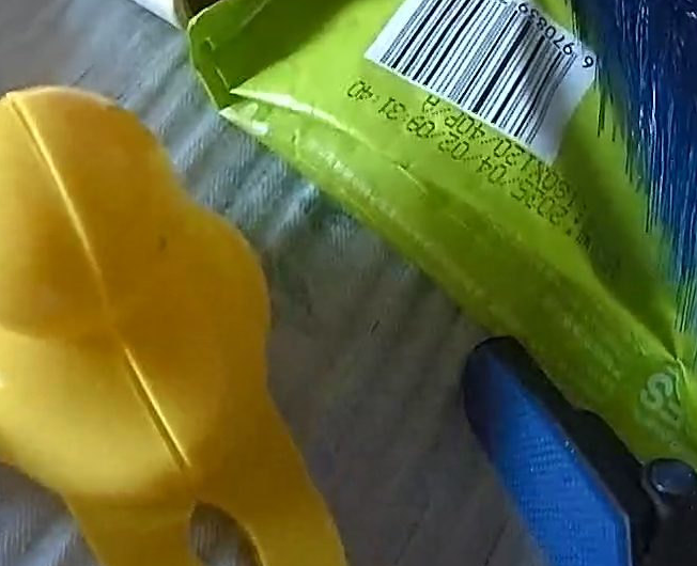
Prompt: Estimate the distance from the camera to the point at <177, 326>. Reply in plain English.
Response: The point at <177, 326> sits about 8.5 centimeters away.

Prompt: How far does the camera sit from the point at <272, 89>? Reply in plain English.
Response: Looks like 11.2 centimeters.

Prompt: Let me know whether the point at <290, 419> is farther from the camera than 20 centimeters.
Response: no

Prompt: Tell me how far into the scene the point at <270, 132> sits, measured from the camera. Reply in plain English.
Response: Maybe 11.5 centimeters.

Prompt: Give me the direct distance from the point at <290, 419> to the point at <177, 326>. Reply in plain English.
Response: My estimate is 3.3 centimeters.

